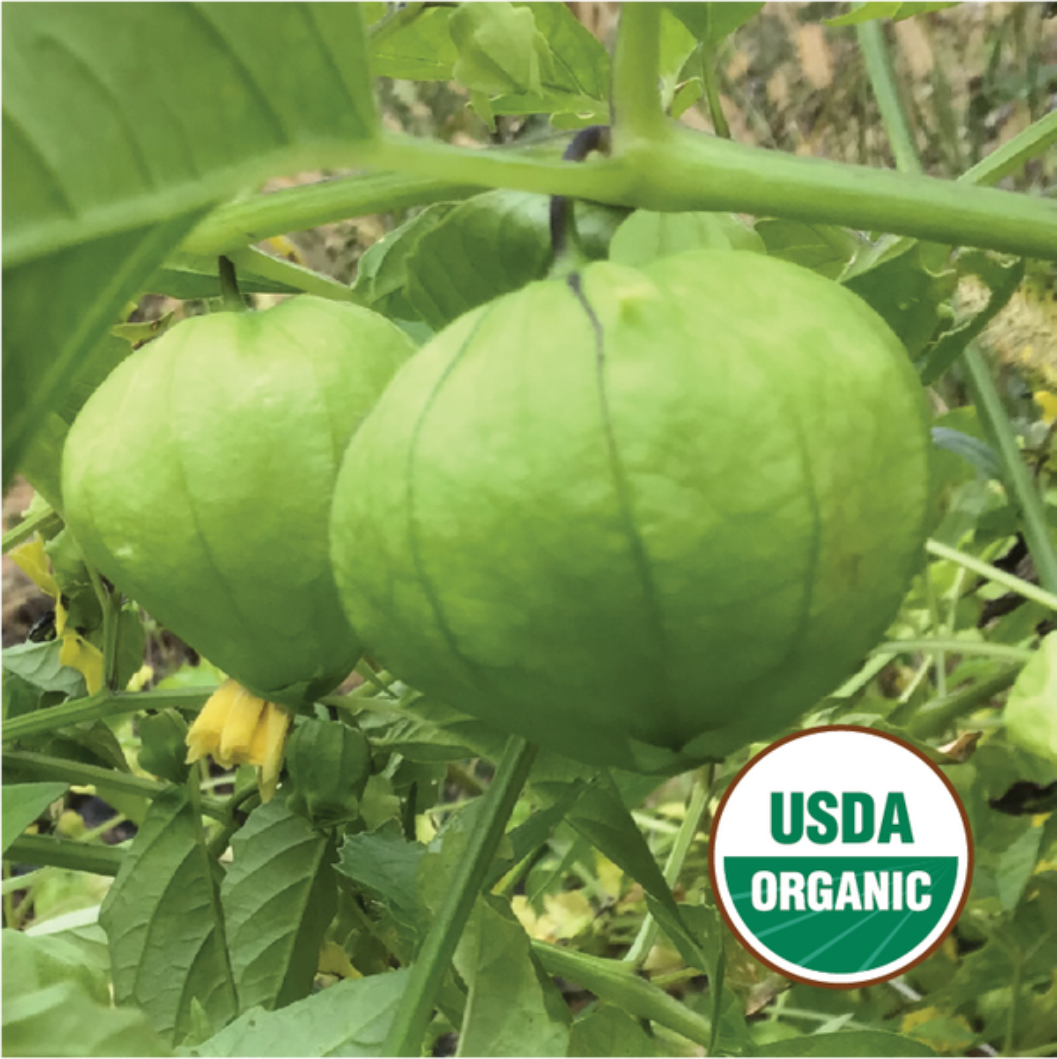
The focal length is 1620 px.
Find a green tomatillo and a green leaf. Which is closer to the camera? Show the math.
Green tomatillo: at (638, 504), depth ≈ 12.1 cm
Green leaf: at (170, 922), depth ≈ 21.3 cm
Comparison: 12.1 < 21.3
Closer to the camera: green tomatillo
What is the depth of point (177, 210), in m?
0.118
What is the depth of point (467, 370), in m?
0.126
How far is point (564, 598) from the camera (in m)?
0.123
